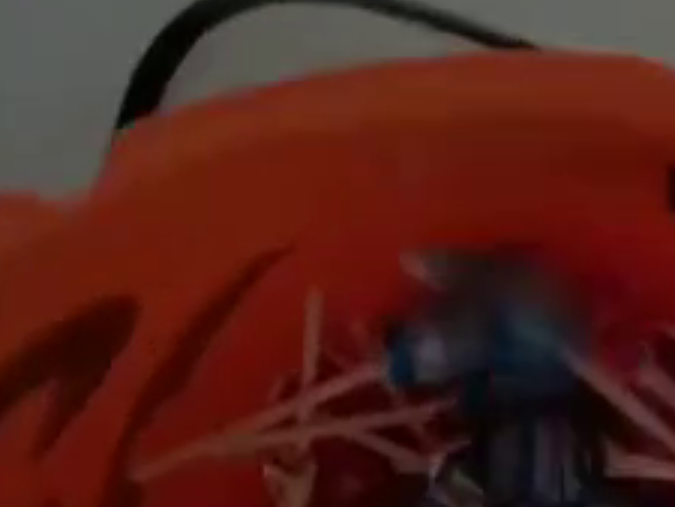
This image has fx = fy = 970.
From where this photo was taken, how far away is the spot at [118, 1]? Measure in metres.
Around 0.226m.
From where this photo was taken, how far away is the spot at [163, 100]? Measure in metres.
Around 0.226m.
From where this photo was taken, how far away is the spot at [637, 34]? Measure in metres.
Around 0.213m.
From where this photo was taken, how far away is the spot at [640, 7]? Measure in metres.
Around 0.213m.
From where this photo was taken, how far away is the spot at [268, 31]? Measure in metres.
Around 0.223m.
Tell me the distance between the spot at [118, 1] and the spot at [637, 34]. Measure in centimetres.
They're about 11.3cm apart.
